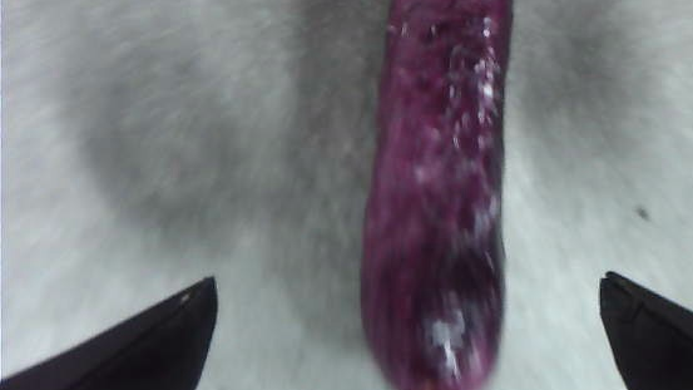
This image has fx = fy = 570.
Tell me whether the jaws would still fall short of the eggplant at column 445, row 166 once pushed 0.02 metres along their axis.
yes

